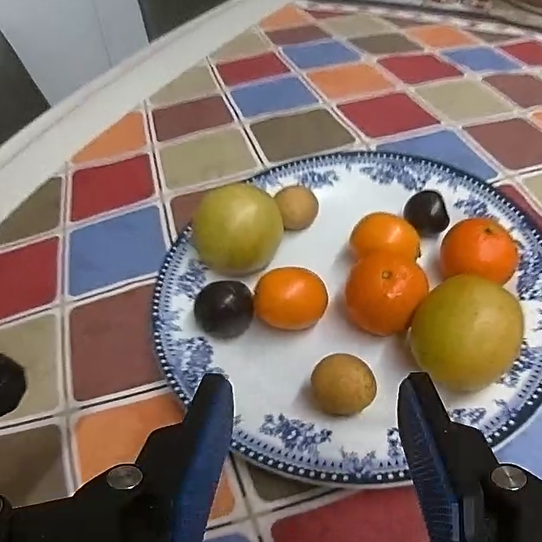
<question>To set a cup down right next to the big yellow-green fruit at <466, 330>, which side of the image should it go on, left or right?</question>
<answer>Right.</answer>
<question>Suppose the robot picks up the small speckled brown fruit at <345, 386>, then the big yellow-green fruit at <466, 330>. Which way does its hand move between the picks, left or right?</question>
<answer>Right.</answer>
